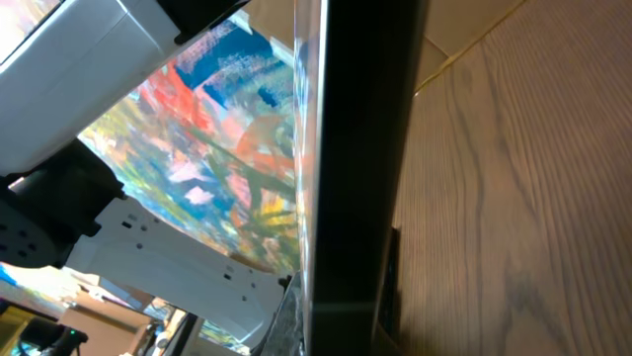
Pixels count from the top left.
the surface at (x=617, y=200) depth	0.272 metres.
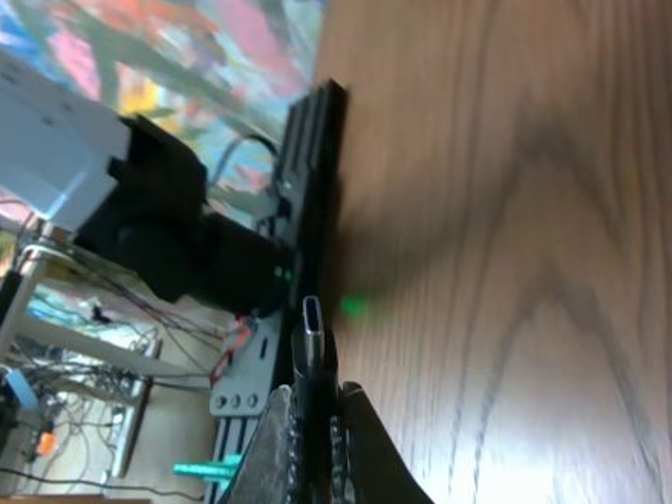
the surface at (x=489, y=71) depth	0.336 metres.
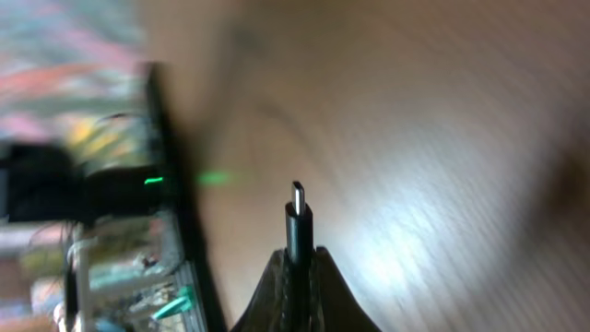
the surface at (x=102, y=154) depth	1.168 metres.
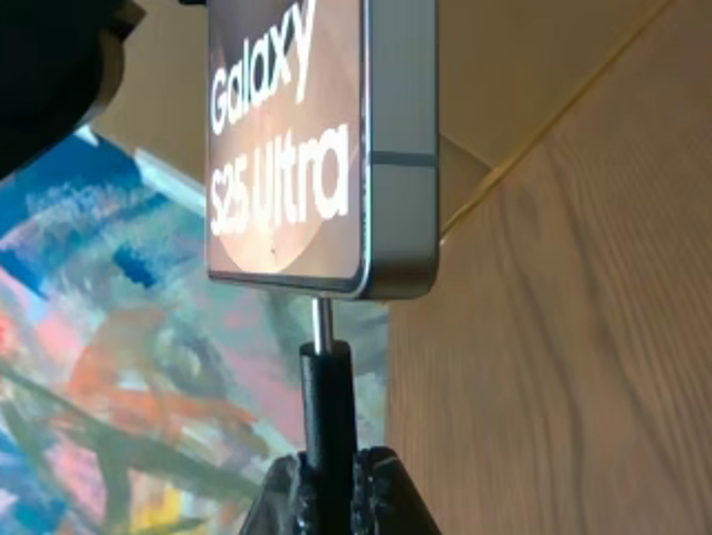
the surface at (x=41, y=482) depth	1.177 metres.
